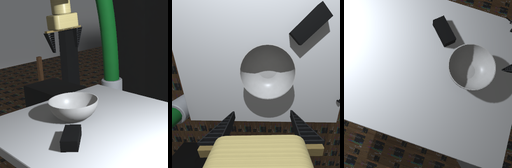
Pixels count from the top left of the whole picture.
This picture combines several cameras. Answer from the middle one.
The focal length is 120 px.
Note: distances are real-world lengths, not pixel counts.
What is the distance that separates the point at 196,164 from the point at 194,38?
171.0 centimetres

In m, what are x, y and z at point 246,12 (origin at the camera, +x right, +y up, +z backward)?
(-0.026, 0.207, -0.336)

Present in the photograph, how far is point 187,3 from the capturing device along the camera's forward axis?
0.348 m

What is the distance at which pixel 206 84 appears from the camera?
43.0 centimetres

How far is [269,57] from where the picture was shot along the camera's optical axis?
1.205 feet

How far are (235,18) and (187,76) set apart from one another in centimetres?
25.4

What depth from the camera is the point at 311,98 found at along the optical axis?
0.404 m

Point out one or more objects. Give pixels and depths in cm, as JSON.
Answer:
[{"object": "block", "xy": [311, 23], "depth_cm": 29.9}]

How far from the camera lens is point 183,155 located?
5.269 feet

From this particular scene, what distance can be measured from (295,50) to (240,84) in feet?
0.712

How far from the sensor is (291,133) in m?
1.574

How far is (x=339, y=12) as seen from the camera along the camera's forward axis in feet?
1.008

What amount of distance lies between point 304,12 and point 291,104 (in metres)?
0.297

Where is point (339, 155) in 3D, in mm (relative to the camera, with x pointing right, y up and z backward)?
(1246, -1064, -1622)

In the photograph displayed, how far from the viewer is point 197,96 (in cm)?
45.1
